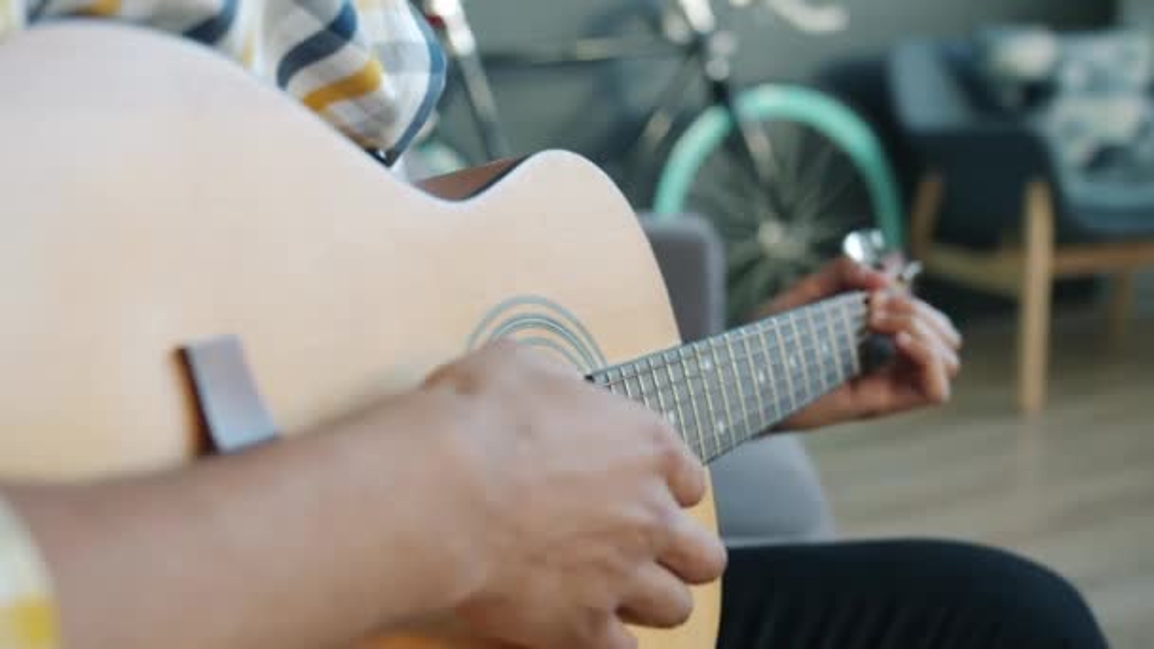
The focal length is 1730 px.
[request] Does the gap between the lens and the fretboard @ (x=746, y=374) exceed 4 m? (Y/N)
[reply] N
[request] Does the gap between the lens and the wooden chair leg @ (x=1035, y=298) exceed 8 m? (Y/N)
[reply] N
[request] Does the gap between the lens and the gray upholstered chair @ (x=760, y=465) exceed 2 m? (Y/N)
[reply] Y
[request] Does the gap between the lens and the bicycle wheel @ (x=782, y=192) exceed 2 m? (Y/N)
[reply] Y
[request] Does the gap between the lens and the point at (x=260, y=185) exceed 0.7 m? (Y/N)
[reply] Y
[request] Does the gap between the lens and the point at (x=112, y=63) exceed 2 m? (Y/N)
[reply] N
